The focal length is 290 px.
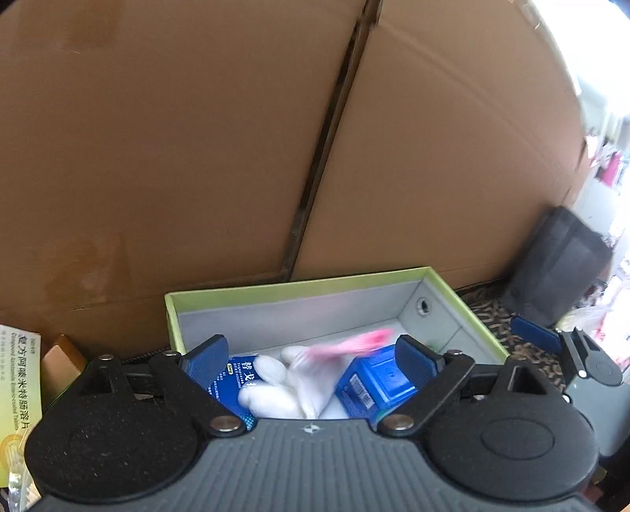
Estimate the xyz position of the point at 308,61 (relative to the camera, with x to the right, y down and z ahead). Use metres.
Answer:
(-0.001, -0.123, 0.144)

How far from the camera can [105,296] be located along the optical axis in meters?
0.170

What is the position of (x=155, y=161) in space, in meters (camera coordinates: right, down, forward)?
(-0.087, -0.059, 0.141)

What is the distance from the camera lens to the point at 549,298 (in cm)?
40.4

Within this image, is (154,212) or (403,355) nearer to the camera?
(403,355)

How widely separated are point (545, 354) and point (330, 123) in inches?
20.02

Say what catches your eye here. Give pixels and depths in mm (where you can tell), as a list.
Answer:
- blue cube box (378, 382): 185 mm
- brown carton (59, 358)
- flat blue carton (240, 374): 215 mm
- yellow carton (20, 394)
- light green box (299, 286): 214 mm
- pink cuff (367, 342)

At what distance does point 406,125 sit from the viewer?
197 mm

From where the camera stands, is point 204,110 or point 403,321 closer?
point 204,110

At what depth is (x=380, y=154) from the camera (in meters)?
0.204

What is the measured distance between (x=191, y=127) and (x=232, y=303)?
0.119m

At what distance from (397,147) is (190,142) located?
15.1cm

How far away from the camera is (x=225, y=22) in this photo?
10.8 centimetres

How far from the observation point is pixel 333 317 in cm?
26.5

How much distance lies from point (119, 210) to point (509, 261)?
63.0 cm

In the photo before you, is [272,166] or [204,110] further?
[272,166]

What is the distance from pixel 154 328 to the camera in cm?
21.0

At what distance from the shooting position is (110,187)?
134 mm
